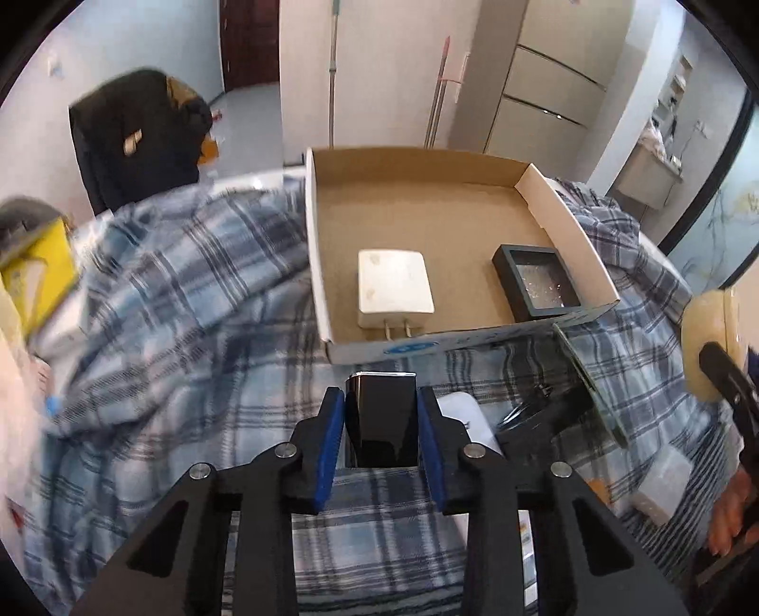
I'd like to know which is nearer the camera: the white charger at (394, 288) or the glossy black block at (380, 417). The glossy black block, I think.
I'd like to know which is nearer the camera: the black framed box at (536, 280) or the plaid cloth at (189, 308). The plaid cloth, I think.
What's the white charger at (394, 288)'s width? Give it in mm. Best guess: 47 mm.
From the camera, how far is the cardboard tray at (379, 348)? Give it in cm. 15.6 cm or so.
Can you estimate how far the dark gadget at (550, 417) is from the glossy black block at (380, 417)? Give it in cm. Roughly 10.4 cm.
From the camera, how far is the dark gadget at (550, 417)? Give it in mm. I'd say 140 mm.
